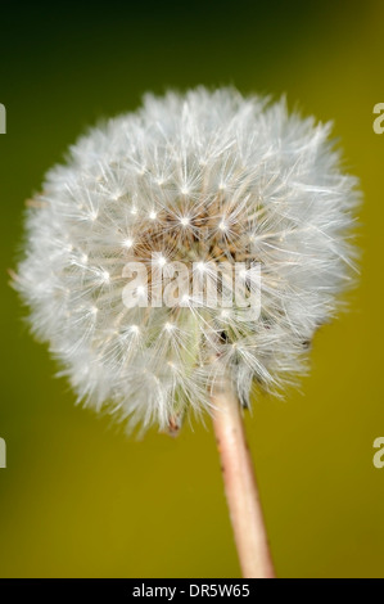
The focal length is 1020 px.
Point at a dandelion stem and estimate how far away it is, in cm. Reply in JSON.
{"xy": [240, 487], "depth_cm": 13.3}
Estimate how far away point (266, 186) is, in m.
0.13
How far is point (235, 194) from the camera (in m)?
0.13
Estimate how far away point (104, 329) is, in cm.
13.4
